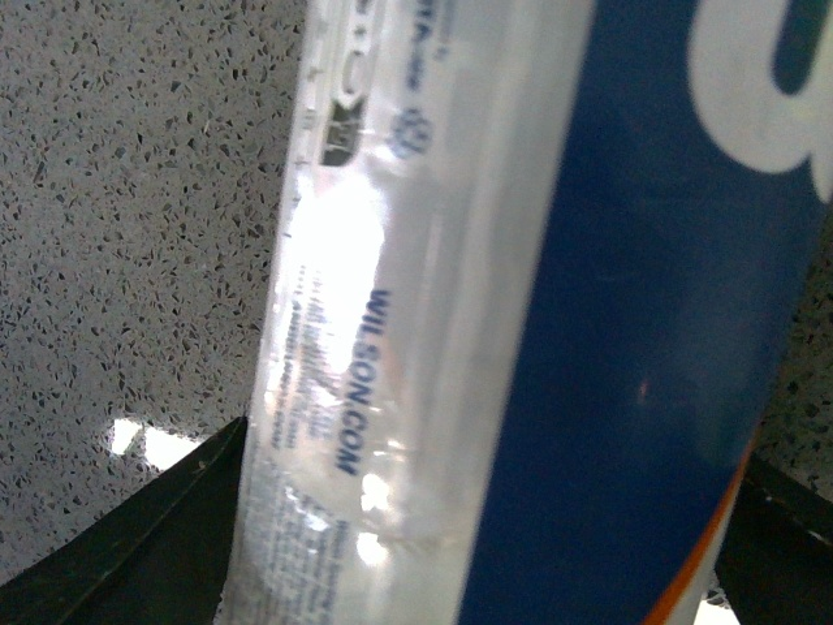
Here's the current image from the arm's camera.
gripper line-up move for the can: 0 centimetres to the right, 6 centimetres up
